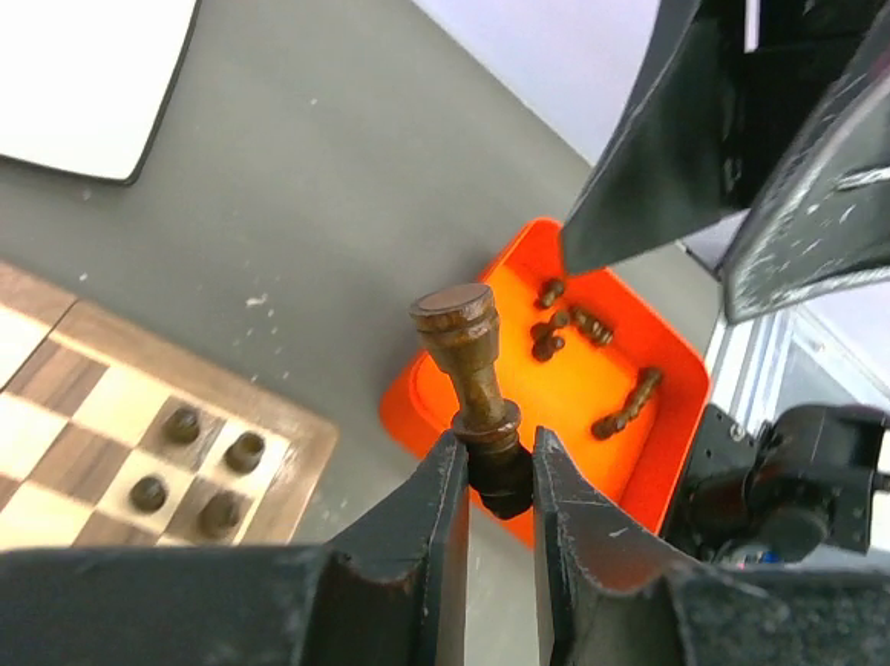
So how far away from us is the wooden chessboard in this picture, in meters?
0.277

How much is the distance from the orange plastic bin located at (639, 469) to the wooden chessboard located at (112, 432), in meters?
0.339

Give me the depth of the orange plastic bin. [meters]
0.451

